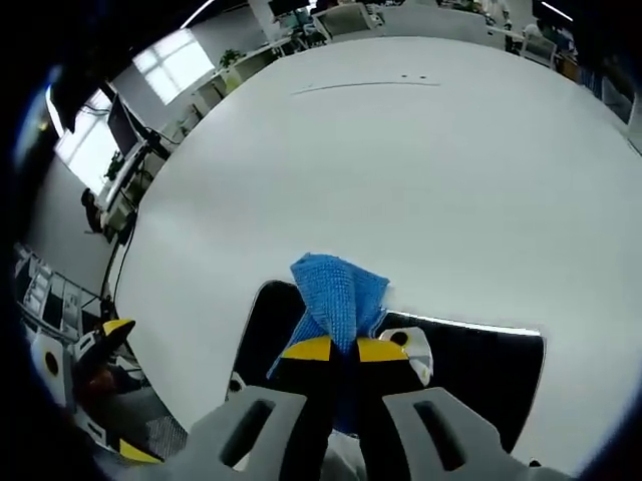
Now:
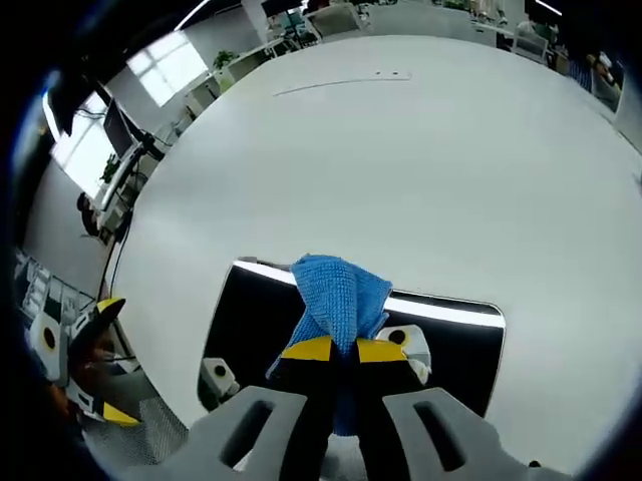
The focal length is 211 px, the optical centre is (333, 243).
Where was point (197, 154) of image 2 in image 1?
[204, 157]
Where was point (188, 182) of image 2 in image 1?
[195, 187]
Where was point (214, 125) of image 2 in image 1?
[221, 127]
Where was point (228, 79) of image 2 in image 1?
[234, 78]
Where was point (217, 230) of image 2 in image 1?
[232, 244]
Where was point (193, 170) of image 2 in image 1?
[200, 174]
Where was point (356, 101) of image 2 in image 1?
[378, 105]
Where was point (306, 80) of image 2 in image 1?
[319, 81]
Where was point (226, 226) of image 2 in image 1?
[242, 240]
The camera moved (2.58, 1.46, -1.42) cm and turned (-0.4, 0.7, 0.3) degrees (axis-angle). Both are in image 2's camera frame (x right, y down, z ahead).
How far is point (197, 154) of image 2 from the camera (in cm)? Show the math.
In image 1: (204, 157)
Lens distortion: too large to triangulate
Estimated depth ≈ 36.4 cm
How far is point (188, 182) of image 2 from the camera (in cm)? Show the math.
In image 1: (195, 187)
Lens distortion: too large to triangulate
Estimated depth ≈ 31.4 cm
